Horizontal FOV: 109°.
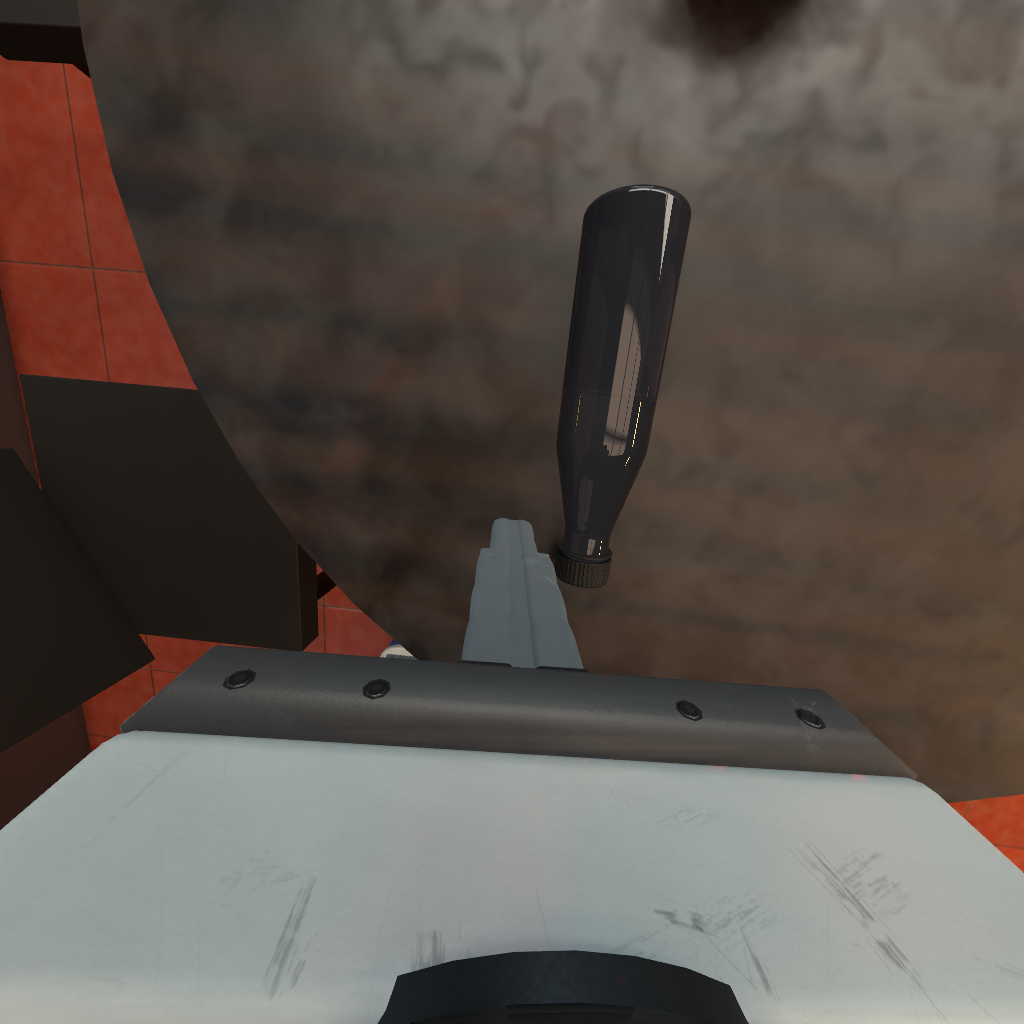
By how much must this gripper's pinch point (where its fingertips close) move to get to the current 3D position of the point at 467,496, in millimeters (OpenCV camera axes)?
(-29, -26, 37)

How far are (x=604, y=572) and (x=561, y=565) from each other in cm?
2.6

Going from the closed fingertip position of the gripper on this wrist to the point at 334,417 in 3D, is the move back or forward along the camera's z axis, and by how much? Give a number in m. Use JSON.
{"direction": "forward", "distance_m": 0.030}

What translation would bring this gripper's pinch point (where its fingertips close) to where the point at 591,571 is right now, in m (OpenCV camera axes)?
(0.048, 0.020, 0.008)

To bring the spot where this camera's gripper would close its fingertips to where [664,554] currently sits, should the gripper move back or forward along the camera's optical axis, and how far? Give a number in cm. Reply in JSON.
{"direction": "forward", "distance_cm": 3.8}

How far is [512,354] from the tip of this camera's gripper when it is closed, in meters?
0.11

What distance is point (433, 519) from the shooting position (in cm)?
24.9

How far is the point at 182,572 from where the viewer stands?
22.67 inches

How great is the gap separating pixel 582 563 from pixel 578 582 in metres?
0.01

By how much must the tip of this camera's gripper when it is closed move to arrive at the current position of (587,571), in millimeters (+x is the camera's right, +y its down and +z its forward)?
(45, 20, 8)

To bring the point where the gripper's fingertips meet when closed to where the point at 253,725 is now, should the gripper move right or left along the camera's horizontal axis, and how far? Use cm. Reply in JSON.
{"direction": "left", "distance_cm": 4.0}

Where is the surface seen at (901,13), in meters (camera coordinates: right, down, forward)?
(0.193, -0.247, 0.181)

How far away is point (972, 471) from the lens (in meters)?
0.23

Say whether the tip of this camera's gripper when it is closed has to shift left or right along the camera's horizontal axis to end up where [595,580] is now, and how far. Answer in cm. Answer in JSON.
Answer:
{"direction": "right", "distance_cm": 5.1}

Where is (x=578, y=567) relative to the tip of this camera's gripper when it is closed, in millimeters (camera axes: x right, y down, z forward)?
(40, 17, 9)

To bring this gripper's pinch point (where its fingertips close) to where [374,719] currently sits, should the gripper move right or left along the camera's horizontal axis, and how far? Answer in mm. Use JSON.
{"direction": "left", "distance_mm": 22}

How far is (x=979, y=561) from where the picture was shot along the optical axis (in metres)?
0.24

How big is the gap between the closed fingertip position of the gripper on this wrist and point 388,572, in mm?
105

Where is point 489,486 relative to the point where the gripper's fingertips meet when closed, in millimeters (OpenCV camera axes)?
(-14, -32, 35)
